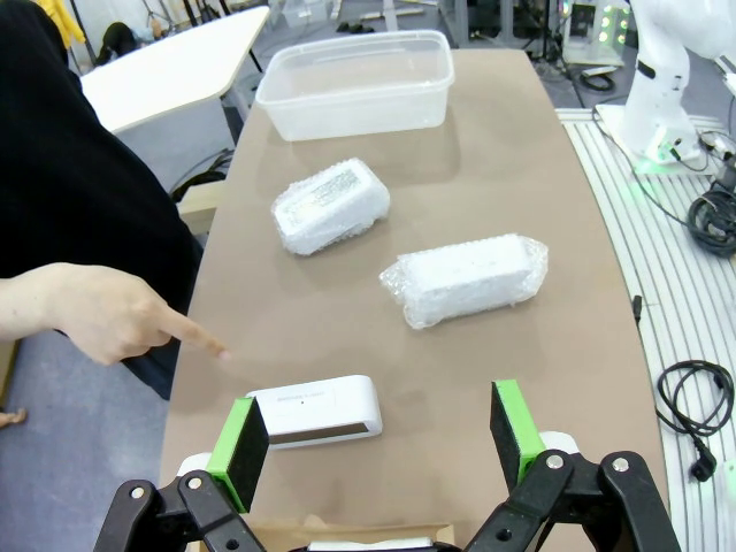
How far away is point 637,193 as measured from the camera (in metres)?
0.711

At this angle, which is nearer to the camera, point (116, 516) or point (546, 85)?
point (116, 516)

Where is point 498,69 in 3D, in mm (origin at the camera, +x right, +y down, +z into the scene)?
(262, -440, 759)

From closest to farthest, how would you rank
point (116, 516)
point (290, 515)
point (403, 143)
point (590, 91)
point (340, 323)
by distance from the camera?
point (116, 516), point (290, 515), point (340, 323), point (403, 143), point (590, 91)

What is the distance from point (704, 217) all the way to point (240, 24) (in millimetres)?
1394

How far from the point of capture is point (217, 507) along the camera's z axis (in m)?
0.082

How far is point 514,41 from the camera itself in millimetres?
2225

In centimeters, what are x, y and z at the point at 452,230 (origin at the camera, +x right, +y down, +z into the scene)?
(11.0, -7.1, 56.0)

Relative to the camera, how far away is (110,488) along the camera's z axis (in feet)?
4.309

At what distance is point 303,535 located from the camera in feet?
1.250

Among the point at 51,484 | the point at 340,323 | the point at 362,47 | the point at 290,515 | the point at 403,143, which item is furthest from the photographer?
the point at 51,484

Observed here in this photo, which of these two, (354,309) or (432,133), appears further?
(432,133)

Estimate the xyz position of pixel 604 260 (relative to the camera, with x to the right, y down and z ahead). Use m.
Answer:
(0.312, -0.030, 0.501)

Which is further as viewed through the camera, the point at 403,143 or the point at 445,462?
the point at 403,143

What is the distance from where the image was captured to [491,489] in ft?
1.264

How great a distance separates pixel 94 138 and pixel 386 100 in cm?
45.1

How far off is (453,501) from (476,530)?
40 mm

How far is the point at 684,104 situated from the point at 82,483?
381.8cm

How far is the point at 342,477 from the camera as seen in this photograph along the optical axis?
41.5 cm

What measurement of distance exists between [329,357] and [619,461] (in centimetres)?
42.3

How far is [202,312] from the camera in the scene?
0.553 meters

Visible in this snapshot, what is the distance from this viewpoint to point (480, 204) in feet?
1.896

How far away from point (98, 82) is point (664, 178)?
1.787 m
